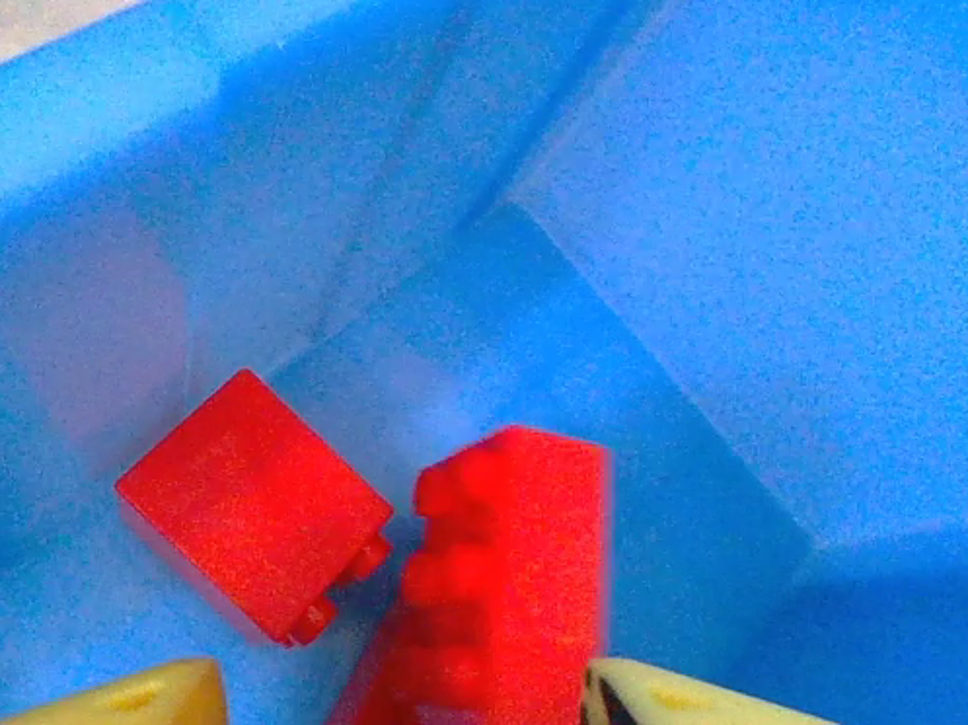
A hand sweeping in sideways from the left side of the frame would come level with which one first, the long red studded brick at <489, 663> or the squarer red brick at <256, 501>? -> the squarer red brick
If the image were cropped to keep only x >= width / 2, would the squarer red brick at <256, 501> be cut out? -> yes
